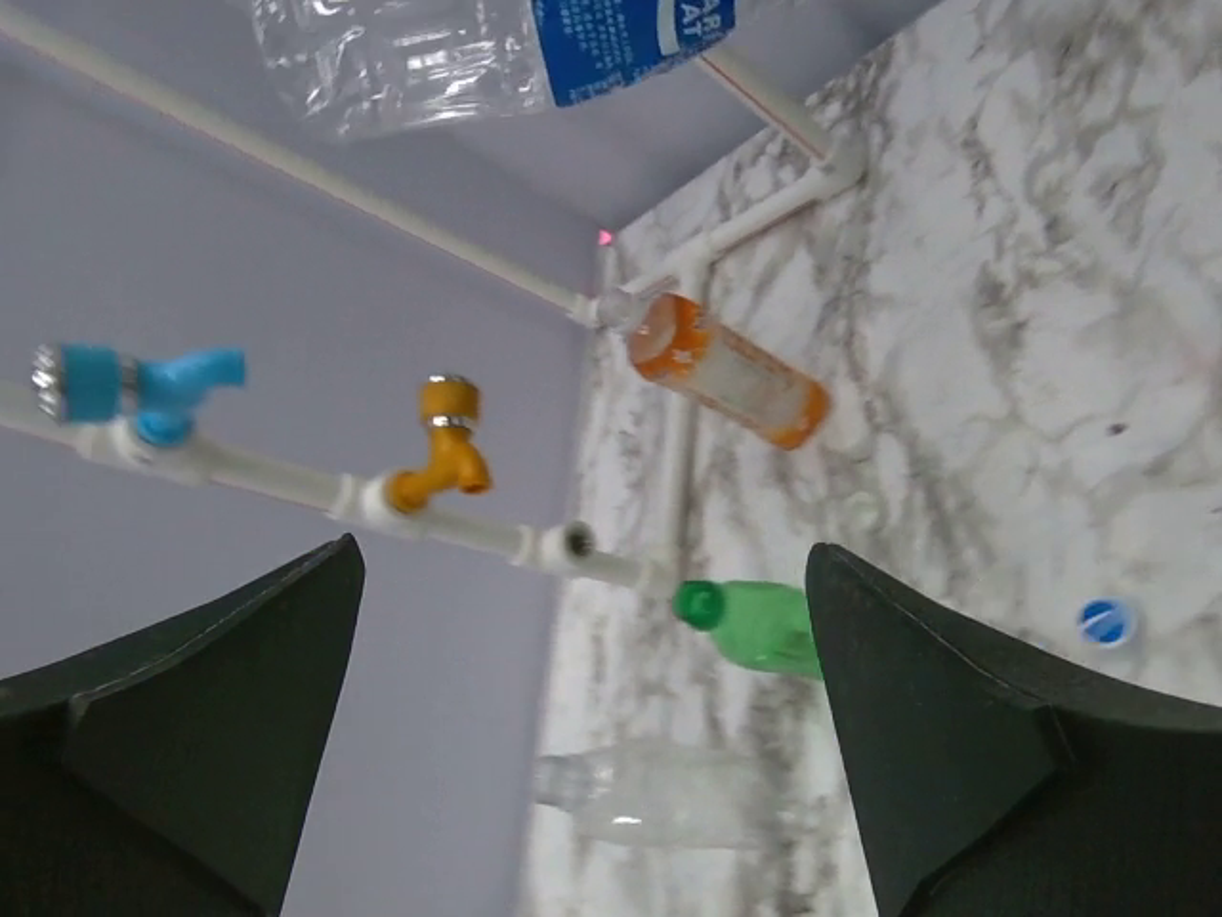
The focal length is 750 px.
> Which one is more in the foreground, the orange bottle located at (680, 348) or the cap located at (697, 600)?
the cap
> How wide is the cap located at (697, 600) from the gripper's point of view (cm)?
3.2cm
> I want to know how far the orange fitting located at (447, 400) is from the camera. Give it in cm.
46.6cm
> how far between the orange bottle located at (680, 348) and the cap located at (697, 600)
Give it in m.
0.181m
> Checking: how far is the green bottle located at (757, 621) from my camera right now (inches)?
18.5in
